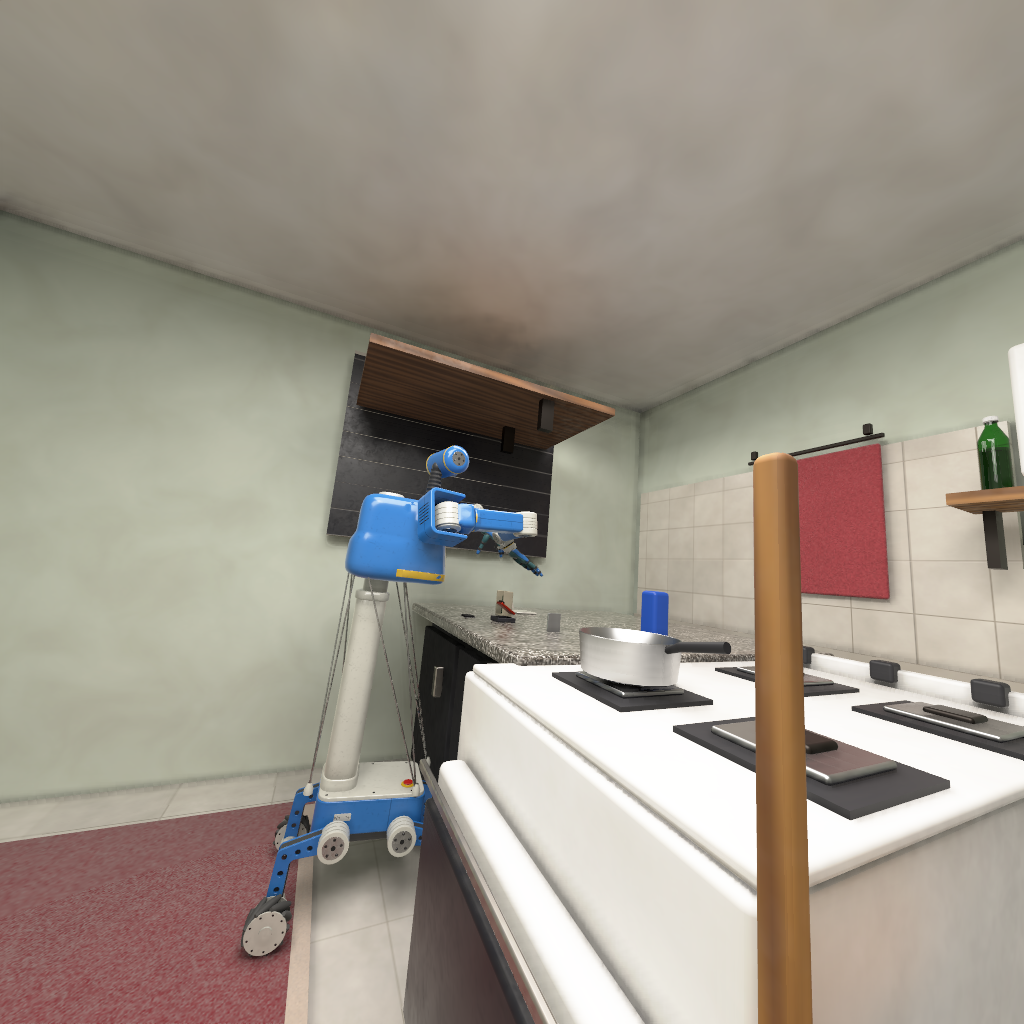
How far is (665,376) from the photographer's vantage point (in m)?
2.785

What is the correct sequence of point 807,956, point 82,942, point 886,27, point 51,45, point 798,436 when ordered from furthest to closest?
point 798,436, point 51,45, point 82,942, point 886,27, point 807,956

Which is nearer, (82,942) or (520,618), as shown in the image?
(82,942)

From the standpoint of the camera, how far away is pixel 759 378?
2464mm

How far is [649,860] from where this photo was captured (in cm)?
46.1

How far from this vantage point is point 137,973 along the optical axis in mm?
1028

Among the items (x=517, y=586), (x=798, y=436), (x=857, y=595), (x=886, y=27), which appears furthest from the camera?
(x=517, y=586)

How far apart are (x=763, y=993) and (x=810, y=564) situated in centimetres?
215.7

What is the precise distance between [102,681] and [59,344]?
5.223 ft

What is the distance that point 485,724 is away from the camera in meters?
0.918

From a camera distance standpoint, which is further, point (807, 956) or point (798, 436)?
point (798, 436)

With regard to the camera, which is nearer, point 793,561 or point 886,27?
point 793,561

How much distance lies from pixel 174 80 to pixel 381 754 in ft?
9.745

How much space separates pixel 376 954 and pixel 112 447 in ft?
7.697

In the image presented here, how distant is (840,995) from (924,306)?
8.235ft

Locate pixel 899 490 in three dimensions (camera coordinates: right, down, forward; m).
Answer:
(1.712, -0.095, 1.749)

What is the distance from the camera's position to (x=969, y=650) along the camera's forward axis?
149.6cm

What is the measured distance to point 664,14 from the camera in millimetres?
1023

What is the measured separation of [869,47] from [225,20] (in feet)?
5.771

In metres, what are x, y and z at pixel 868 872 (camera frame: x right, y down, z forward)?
(0.388, 0.392, 0.430)

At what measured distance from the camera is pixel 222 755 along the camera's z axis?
1.972 metres

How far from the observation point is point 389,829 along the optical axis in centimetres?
129.5

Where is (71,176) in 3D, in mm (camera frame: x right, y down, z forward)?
(-1815, -1383, 1631)
